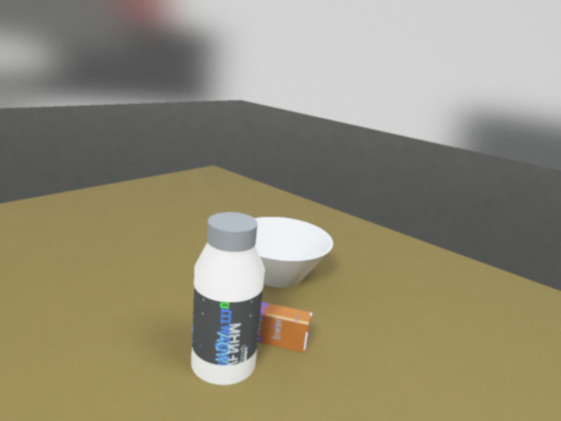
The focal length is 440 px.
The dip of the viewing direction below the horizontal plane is 21 degrees.
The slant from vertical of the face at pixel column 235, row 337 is 0 degrees.
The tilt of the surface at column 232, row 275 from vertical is 23 degrees.
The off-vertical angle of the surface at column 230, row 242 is 0 degrees.
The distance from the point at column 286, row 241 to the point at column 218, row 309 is 19.0 centimetres.
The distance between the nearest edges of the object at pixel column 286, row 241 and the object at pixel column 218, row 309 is 6.3 centimetres.
